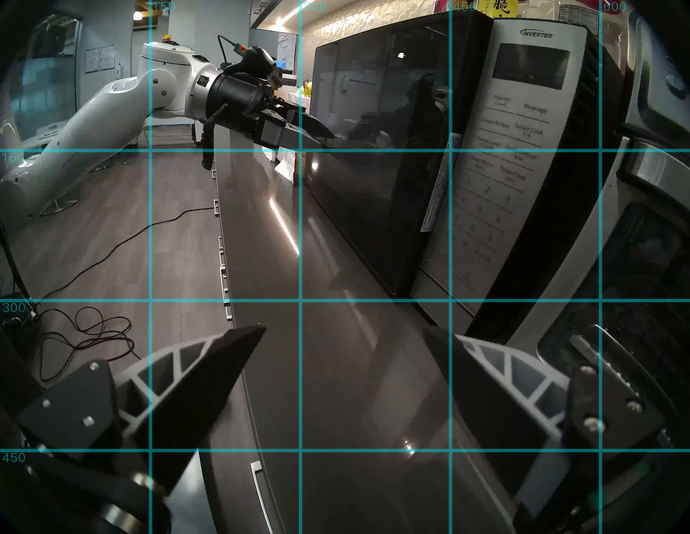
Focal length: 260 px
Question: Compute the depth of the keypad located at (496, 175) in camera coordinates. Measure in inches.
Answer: 7.8

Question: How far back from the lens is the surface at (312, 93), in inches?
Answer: 20.1

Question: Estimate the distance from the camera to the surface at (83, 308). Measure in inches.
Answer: 47.0

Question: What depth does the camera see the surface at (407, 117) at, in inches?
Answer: 10.2

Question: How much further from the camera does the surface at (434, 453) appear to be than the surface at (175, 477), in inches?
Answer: 4.8

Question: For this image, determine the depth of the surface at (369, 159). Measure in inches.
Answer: 13.3

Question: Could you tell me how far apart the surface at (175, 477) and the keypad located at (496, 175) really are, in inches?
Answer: 10.1

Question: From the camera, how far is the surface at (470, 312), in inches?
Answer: 9.5

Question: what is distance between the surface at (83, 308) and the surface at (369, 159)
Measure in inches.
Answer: 68.1

